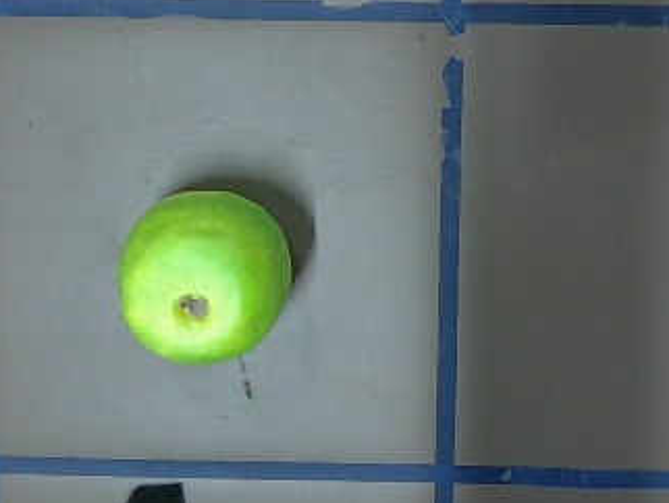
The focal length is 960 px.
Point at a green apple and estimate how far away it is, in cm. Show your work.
Location: (202, 269)
Opposite edges: (119, 277), (291, 277)
Span in the image = 291 - 119 = 172 px
Physical span ≈ 7.7 cm
Depth = focal length × physical span / span in the image = 960 × 7.7 / 172 = 43.0 cm
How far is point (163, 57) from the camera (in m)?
0.472
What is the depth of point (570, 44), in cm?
46.8
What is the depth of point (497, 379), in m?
0.494
